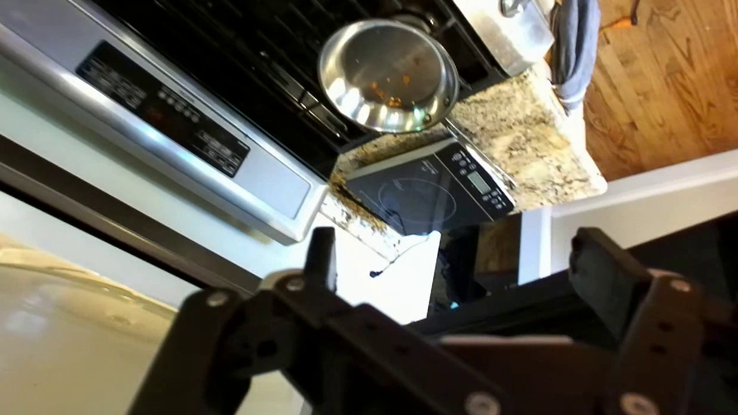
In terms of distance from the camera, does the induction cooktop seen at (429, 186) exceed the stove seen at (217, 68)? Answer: Yes.
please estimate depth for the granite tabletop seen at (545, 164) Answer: Approx. 101 centimeters.
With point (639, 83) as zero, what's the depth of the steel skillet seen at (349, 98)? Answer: Approx. -100 centimeters.
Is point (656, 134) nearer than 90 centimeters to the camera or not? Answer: No.
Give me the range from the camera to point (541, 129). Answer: Approx. 93 centimeters.
